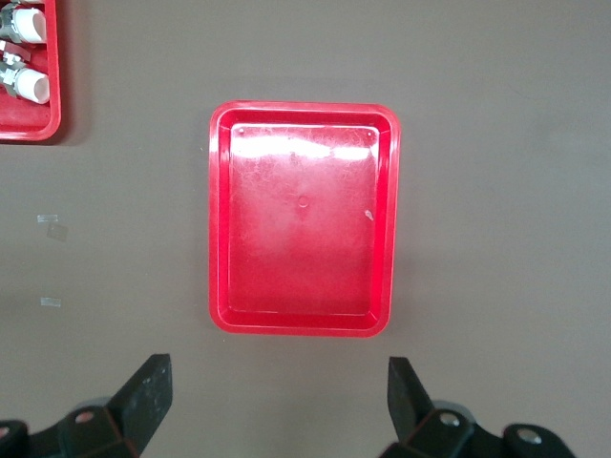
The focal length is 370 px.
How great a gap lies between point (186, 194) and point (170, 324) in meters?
0.207

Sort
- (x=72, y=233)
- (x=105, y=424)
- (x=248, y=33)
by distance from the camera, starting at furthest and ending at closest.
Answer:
(x=72, y=233)
(x=248, y=33)
(x=105, y=424)

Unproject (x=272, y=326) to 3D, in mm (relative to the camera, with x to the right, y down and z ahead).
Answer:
(-52, 142, 546)

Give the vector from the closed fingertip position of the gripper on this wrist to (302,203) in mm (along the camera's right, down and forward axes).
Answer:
(2, -100, 388)

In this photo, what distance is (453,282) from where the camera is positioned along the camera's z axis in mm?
565

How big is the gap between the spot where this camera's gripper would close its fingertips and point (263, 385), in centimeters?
46.7

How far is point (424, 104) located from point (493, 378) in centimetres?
43.9

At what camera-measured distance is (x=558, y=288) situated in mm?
563

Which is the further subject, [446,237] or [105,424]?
[446,237]

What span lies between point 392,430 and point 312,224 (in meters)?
0.360

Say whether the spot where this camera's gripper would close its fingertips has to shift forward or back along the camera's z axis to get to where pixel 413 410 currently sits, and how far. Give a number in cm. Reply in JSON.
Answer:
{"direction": "back", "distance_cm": 4.9}

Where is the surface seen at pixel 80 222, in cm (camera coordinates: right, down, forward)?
(-34.8, -1.2, 56.1)

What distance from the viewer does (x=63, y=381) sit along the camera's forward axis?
591 mm

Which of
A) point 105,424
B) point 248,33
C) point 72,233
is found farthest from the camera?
point 72,233

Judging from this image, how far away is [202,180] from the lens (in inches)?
21.76

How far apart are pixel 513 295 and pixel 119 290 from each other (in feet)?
2.001

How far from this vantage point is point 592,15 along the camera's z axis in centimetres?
51.9

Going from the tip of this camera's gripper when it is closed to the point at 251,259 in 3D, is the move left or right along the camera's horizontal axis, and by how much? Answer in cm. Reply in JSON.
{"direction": "left", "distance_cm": 7.5}

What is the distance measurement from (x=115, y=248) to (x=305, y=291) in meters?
0.301

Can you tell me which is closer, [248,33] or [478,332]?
[248,33]

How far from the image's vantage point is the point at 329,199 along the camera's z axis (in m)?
0.550

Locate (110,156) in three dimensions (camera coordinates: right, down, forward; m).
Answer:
(-0.296, -0.110, 0.550)

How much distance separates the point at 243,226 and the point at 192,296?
0.450 feet

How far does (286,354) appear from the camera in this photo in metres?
0.581

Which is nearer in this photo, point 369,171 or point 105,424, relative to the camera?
point 105,424

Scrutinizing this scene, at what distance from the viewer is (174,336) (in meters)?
0.580

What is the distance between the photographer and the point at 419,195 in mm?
550
